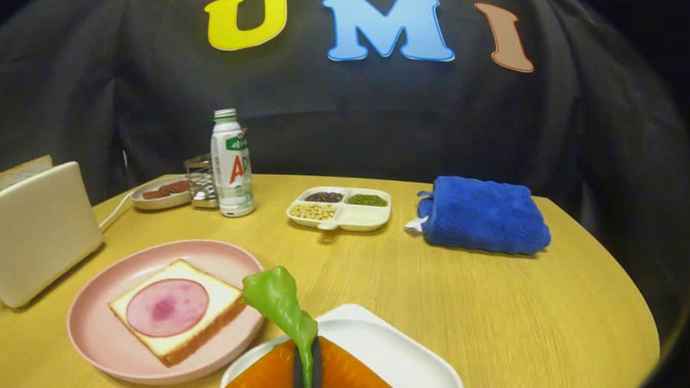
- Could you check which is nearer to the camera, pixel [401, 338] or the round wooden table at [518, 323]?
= pixel [401, 338]
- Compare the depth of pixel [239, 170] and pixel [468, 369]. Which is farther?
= pixel [239, 170]
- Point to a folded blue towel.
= [484, 215]
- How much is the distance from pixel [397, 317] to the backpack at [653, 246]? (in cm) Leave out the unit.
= Not in frame
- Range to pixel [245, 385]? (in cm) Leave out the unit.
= 7.4
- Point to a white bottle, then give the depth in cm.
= [232, 166], 41.1 cm
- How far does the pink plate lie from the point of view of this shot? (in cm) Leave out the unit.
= 12.8
